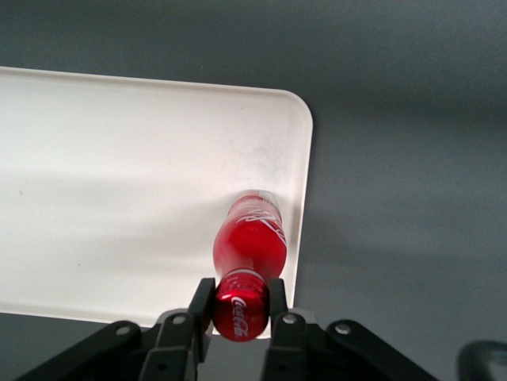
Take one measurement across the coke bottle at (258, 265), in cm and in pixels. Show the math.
Actual size ≈ 4.2 cm
Edges: (215, 265), (283, 265)
Apparent size = 283 − 215 = 68 px
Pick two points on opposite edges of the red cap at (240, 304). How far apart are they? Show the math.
Actual size ≈ 3.0 cm
Edges: (240, 270), (240, 340)
Apparent size = 340 − 270 = 70 px
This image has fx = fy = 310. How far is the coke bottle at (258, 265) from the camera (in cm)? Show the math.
Distance = focal length × actual size / apparent size = 310 × 4.2 / 68 = 19.1 cm
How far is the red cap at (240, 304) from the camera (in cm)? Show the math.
Distance = focal length × actual size / apparent size = 310 × 3.0 / 70 = 13.3 cm
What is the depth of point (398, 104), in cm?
30.6
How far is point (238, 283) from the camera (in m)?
0.135
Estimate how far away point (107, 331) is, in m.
0.101
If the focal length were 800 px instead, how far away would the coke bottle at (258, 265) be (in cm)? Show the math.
Distance = focal length × actual size / apparent size = 800 × 4.2 / 68 = 49.4 cm
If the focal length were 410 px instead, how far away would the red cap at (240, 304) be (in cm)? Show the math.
Distance = focal length × actual size / apparent size = 410 × 3.0 / 70 = 17.6 cm
